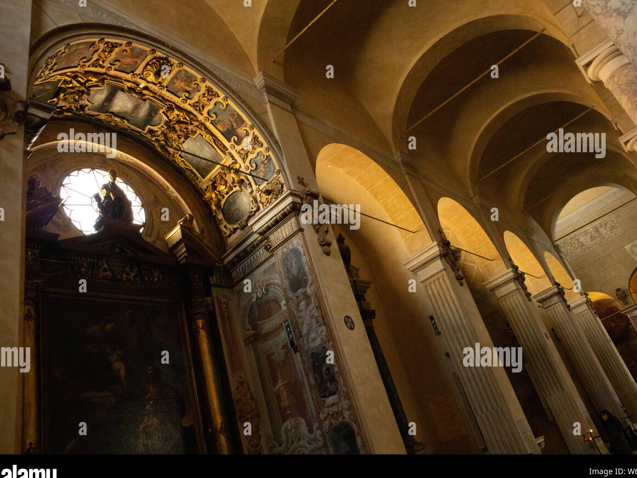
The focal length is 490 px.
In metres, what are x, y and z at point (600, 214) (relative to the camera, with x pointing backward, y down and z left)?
(-24.23, -1.26, -14.25)

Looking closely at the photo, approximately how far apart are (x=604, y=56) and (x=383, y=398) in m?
5.00

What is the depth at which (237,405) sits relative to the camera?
276 inches

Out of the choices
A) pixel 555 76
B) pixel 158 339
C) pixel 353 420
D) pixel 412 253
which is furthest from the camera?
pixel 555 76

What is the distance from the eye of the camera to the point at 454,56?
11251 millimetres

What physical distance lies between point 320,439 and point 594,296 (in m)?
22.7

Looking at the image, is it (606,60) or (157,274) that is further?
(157,274)

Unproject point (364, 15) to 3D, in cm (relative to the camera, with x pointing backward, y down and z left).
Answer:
(-1015, -467, -96)

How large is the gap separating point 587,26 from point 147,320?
7396 millimetres

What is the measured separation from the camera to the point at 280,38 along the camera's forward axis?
28.4 ft

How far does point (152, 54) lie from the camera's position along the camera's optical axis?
21.7 feet

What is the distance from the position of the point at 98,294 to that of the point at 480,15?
29.7 ft

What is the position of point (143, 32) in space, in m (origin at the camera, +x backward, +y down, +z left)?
(-6.49, -2.72, 2.31)

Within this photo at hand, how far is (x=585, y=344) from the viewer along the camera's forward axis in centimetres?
1476

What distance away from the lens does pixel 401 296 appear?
409 inches

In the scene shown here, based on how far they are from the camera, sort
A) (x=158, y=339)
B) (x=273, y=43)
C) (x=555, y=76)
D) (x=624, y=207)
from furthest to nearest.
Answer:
(x=624, y=207) > (x=555, y=76) > (x=273, y=43) > (x=158, y=339)

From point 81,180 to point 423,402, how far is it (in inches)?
287

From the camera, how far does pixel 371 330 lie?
31.3 ft

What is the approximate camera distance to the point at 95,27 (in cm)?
584

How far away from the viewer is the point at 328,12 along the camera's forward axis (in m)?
9.58

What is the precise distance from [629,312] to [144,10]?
2428 centimetres

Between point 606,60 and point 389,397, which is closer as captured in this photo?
point 606,60

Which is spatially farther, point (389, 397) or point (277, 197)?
point (389, 397)
